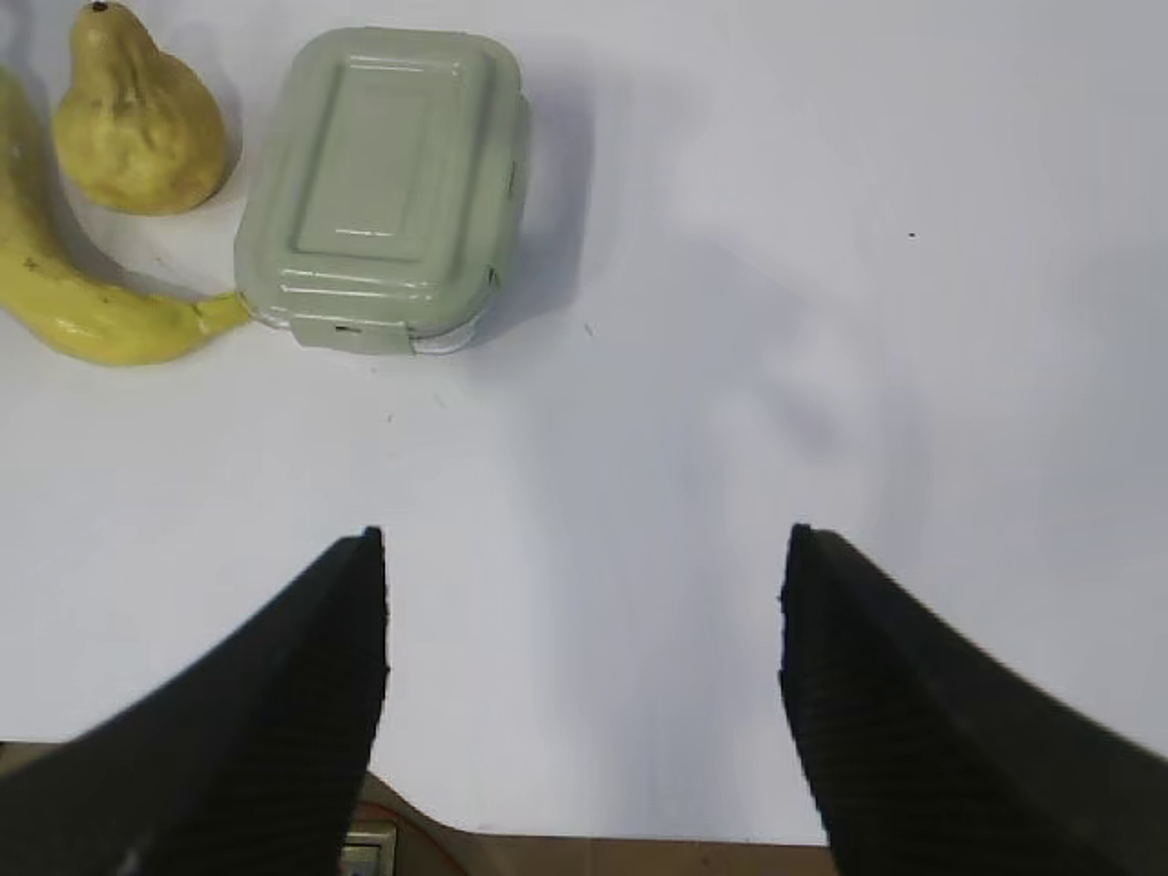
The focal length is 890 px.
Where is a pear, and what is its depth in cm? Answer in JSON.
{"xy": [139, 135], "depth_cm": 37.1}
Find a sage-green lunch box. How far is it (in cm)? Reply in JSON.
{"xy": [378, 229], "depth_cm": 34.3}
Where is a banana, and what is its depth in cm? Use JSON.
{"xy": [95, 320], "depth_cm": 36.3}
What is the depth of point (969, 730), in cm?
7.4
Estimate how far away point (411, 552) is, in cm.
35.9
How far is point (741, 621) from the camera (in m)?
0.346
